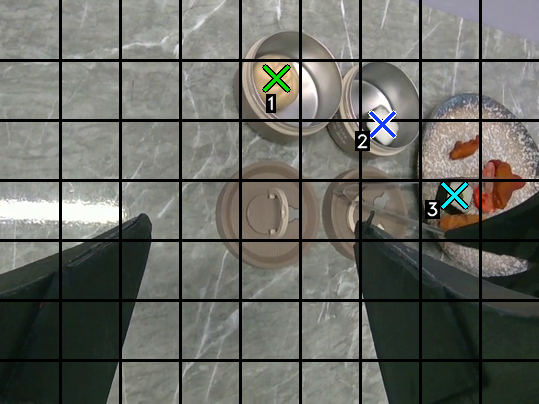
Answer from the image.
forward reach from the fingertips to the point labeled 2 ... 26 cm.
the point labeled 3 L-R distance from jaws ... 25 cm to the right.
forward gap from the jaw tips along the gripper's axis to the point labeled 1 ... 25 cm.
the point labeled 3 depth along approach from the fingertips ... 22 cm.
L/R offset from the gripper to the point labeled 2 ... 15 cm to the right.
